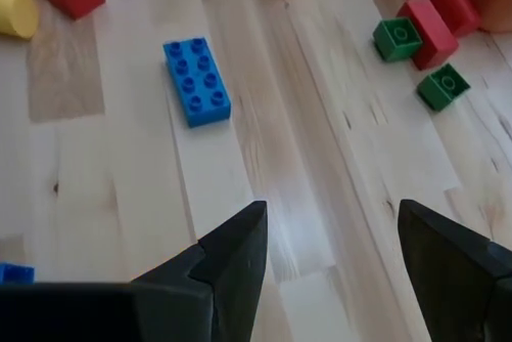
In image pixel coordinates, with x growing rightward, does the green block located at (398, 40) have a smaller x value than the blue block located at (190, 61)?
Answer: no
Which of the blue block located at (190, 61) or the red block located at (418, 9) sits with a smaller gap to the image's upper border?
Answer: the red block
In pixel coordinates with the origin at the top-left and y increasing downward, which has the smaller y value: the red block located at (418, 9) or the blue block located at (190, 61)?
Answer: the red block
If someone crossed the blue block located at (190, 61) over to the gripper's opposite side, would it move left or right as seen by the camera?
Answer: right
